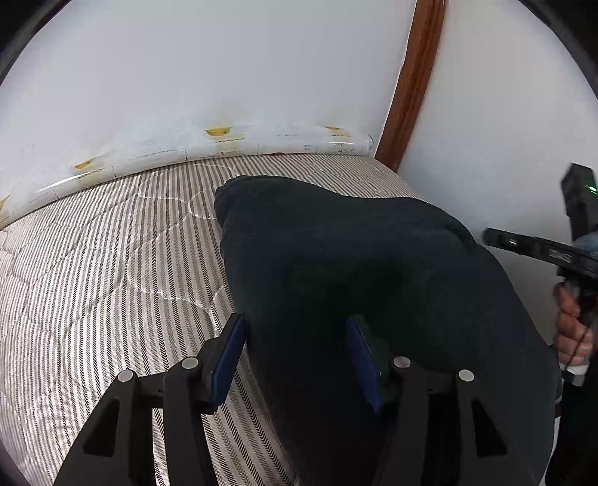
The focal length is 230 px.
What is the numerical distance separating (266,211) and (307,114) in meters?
0.37

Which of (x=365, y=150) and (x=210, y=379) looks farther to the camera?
(x=365, y=150)

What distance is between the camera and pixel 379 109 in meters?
0.48

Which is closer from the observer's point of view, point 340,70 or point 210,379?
point 210,379

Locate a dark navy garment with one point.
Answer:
(355,269)

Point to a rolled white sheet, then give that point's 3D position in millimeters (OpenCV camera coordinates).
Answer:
(187,150), at (-173, -170, 309)

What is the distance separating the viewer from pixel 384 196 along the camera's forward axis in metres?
0.34

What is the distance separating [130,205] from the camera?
9.25 inches

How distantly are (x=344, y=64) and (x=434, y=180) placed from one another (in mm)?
362

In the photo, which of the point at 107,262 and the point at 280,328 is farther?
the point at 107,262

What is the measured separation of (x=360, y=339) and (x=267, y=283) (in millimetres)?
62

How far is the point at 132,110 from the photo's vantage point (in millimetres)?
259

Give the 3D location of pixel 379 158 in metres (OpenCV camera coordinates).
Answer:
(0.240, -0.284, 0.590)

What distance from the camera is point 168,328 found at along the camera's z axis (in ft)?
0.49

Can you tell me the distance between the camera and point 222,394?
0.07 m

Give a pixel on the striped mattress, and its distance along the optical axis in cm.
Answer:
(112, 262), 17.6 cm

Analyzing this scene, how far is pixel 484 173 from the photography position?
359 millimetres

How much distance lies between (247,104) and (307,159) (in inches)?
6.30

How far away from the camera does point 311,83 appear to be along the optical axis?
1.235 feet

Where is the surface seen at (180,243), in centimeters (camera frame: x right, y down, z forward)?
(-11.5, -1.3, 20.9)
